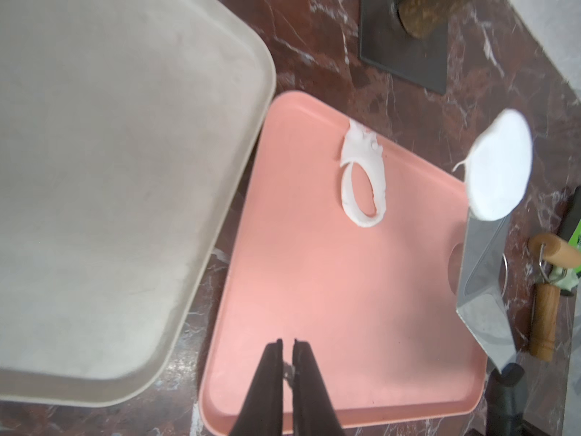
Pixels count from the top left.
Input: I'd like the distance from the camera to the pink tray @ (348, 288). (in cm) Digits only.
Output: 24.5
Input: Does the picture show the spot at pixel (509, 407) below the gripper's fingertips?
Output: yes
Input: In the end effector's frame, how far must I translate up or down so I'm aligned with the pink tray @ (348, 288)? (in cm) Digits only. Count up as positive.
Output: -8.3
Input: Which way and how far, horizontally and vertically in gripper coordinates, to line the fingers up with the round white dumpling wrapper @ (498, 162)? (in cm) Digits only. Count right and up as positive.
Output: (12.0, 5.1)
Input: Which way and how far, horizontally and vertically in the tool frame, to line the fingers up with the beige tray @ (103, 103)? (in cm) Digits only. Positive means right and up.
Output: (-12.0, 7.8)
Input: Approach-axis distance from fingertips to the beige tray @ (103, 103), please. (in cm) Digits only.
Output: 11.2
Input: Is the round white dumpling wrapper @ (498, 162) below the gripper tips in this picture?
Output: no
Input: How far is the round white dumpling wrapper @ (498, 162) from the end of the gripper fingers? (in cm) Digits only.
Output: 15.0
